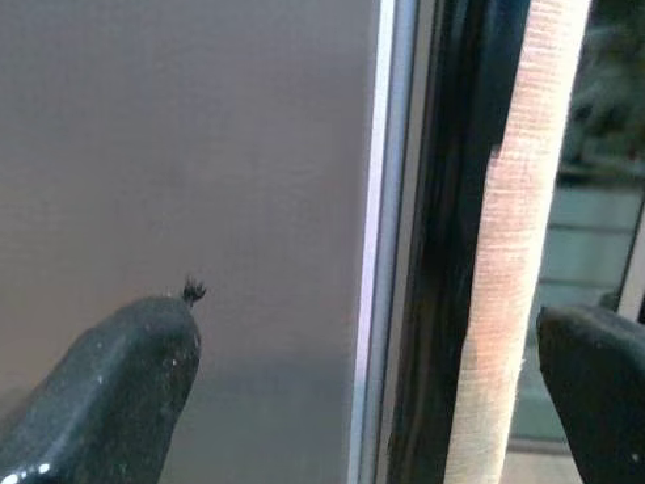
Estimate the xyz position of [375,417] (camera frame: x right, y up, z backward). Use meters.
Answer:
(0.015, -0.050, -0.148)

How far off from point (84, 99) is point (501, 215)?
0.10 m

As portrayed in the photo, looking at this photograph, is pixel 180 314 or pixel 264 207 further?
pixel 264 207

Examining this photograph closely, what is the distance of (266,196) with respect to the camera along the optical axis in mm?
130

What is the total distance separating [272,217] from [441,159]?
0.139ft

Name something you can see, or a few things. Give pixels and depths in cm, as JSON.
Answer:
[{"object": "cloth", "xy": [511, 280], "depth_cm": 13.4}]

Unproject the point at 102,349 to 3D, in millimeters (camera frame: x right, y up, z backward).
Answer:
(-30, -15, -71)

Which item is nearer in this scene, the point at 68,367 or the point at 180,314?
the point at 68,367

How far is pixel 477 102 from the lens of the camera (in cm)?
11.7

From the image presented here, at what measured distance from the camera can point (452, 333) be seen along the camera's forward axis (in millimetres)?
134

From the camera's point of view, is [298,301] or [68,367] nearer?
[68,367]

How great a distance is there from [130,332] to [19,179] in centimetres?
7.8

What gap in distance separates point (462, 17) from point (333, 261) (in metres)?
0.06

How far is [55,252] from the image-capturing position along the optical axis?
0.446ft

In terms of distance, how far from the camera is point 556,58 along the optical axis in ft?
0.39

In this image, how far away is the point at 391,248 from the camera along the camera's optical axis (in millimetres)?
134

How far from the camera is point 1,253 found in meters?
0.14

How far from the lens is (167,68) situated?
0.12 meters
